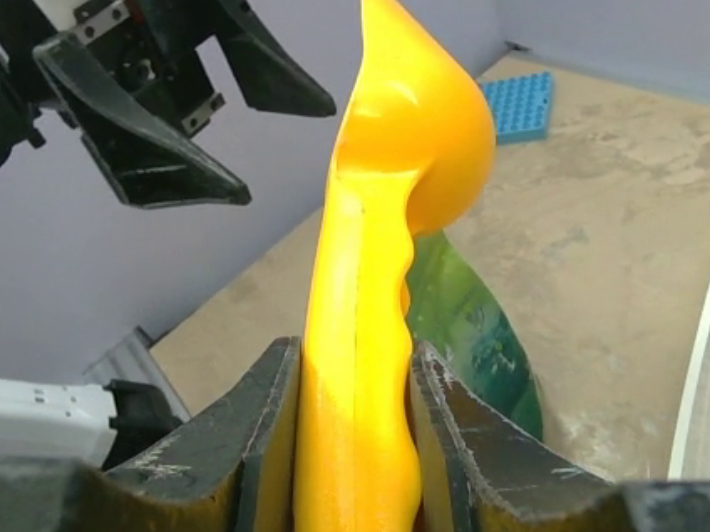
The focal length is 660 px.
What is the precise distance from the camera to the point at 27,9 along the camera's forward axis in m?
0.381

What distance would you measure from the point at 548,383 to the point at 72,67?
48.9 cm

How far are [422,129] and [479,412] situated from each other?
9.2 cm

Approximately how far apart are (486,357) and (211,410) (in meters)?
0.424

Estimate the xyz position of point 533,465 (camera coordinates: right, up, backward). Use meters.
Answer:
(0.021, -0.024, -0.077)

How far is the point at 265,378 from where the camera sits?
0.382 ft

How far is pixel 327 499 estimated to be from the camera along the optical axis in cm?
10.4

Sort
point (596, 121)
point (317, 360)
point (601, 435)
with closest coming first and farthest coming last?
1. point (317, 360)
2. point (601, 435)
3. point (596, 121)

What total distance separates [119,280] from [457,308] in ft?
1.821

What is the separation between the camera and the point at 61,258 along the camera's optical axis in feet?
2.713

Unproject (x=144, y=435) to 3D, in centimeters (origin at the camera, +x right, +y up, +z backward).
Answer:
(-19.2, -15.6, -60.2)

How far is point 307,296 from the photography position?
0.842 meters

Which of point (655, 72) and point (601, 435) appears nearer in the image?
point (601, 435)

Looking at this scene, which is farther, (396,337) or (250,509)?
(396,337)

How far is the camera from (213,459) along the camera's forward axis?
0.266 feet

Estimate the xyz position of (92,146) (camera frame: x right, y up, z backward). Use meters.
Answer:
(-0.139, 0.063, -0.350)

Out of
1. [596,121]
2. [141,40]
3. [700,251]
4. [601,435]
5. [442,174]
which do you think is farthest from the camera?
[596,121]

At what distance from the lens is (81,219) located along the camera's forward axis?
823 mm

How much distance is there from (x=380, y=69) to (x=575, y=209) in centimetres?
63.8

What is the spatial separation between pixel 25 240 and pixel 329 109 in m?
0.560

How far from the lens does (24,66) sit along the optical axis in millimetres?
402

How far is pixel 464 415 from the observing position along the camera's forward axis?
3.82 inches

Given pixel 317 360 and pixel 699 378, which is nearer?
pixel 317 360
